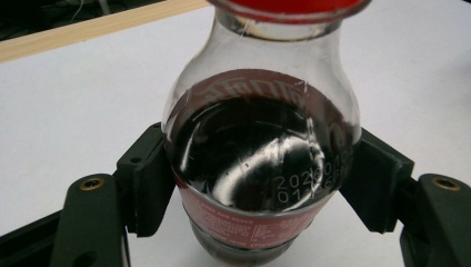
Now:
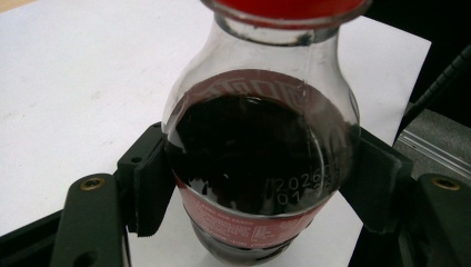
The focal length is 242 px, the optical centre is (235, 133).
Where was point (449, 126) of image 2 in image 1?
out of view
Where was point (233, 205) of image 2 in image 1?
moved
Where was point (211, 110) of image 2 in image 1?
moved
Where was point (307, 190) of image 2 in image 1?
on the gripper
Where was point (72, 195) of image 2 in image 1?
on the gripper
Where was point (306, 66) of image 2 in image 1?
moved
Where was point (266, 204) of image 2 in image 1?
moved
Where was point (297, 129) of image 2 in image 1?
moved
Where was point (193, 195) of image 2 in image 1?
on the gripper
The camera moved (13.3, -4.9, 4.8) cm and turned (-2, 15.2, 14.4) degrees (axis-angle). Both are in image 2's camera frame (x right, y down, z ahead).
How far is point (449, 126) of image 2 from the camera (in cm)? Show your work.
Same point in image 1: out of view, so can't triangulate
Estimated depth ≈ 113.5 cm
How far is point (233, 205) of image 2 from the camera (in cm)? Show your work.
Same point in image 1: it moved, so can't triangulate
Estimated depth ≈ 7.2 cm
